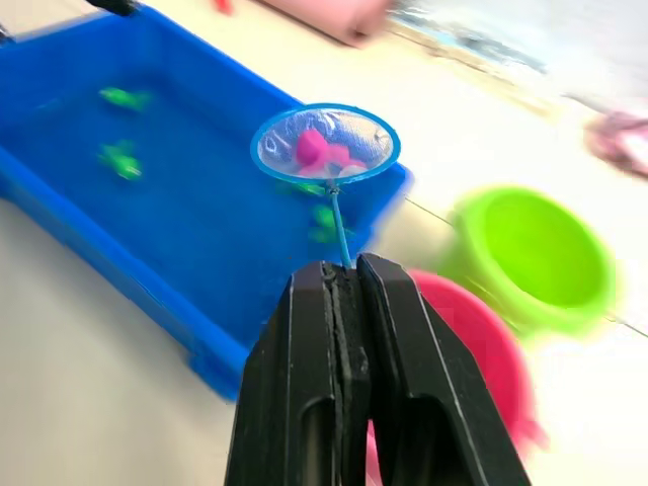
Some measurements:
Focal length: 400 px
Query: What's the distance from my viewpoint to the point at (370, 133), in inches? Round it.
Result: 8
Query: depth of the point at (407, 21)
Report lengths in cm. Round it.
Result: 62
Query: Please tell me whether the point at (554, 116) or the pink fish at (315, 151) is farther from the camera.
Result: point at (554, 116)
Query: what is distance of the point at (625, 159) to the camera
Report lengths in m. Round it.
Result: 0.55
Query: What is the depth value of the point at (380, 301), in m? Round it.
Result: 0.07
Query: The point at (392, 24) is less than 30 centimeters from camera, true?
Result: no
